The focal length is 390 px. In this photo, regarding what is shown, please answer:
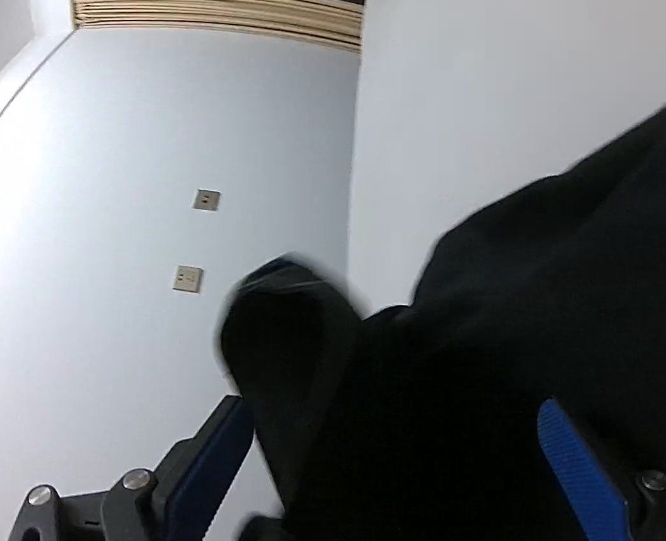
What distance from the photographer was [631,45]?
113 millimetres

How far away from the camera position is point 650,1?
0.321 feet

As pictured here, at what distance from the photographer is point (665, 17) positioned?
92 mm

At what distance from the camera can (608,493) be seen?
0.06 m

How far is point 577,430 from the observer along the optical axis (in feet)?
0.27

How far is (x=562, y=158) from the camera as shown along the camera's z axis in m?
0.16

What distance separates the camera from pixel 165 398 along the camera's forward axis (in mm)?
1170
